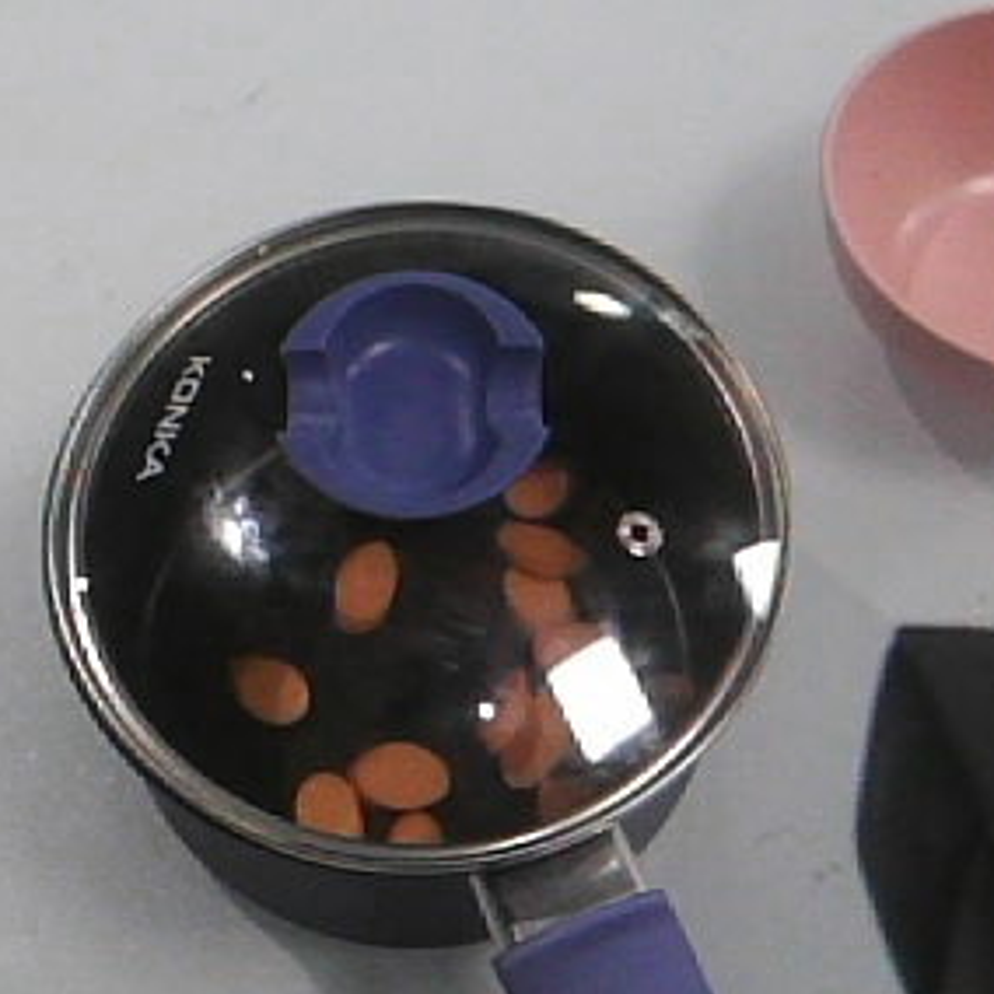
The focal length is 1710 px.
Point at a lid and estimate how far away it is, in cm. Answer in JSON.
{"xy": [418, 502], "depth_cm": 34.4}
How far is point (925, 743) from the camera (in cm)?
9.7
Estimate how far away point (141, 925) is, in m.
0.432
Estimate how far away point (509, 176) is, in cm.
56.0
